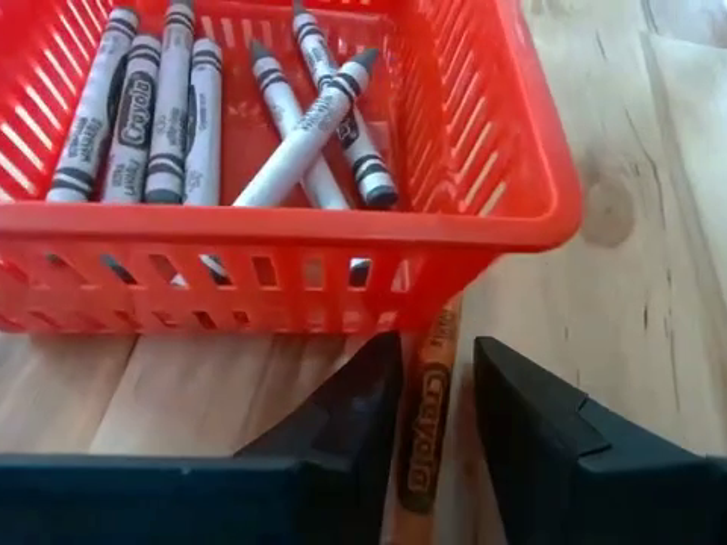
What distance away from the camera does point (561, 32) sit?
6.42 inches

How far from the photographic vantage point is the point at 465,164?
0.319 ft

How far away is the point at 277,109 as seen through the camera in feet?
0.43

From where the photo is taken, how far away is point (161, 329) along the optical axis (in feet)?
0.34

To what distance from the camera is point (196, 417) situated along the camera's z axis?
99 mm

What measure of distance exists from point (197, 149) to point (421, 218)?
3.11 inches

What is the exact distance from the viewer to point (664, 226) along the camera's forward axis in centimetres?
12.6

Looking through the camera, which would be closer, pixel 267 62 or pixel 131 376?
pixel 131 376

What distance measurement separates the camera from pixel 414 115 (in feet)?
0.44

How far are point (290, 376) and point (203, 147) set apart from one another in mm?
60

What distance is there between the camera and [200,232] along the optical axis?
62mm

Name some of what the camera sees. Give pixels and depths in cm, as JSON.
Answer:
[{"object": "thin orange paper-wrapped crayon", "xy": [423, 426], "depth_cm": 9.3}]

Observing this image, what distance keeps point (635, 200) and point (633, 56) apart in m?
0.06

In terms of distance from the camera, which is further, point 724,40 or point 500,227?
point 724,40

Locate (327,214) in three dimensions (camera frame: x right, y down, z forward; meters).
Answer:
(-0.004, -0.007, 0.063)

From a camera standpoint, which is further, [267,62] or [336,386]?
[267,62]

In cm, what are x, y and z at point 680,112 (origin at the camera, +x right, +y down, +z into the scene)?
(10.0, -5.0, 14.8)

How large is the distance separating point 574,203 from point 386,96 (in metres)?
0.10
